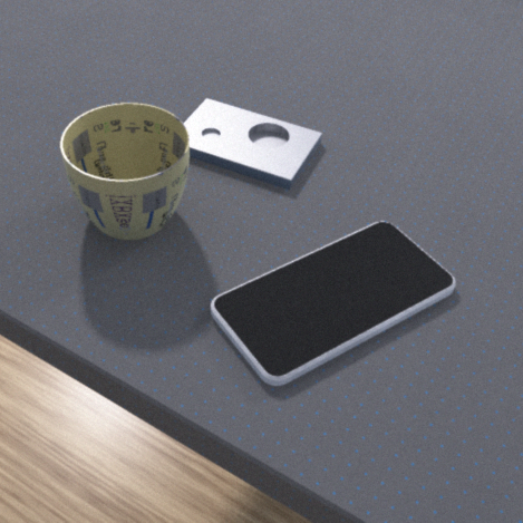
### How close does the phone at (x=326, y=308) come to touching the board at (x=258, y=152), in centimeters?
approx. 6.4 centimeters

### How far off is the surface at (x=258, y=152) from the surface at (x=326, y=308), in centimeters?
approx. 15.6 centimeters

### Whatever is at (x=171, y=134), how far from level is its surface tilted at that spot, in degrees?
approx. 86 deg

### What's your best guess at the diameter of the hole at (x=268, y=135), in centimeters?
approx. 3.3 centimeters

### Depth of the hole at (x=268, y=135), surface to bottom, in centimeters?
approx. 0.8 centimeters

